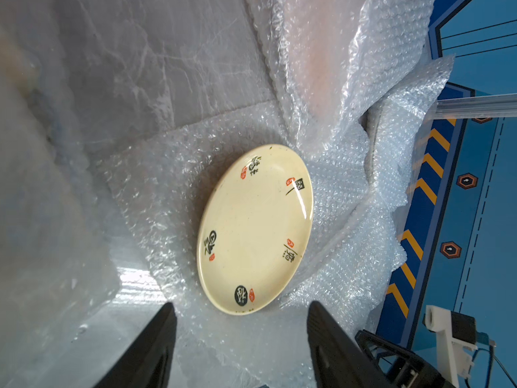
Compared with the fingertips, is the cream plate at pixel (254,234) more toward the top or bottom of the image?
Top
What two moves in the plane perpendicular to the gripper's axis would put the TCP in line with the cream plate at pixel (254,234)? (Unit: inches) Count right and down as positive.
[0.4, 2.2]
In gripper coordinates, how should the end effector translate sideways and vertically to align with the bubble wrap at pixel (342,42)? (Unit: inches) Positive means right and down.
[2.8, -4.1]
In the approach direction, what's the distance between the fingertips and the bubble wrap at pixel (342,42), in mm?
127
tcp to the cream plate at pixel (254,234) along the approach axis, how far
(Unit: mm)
123
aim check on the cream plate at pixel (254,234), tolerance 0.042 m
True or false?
False
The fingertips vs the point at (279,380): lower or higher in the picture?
Higher
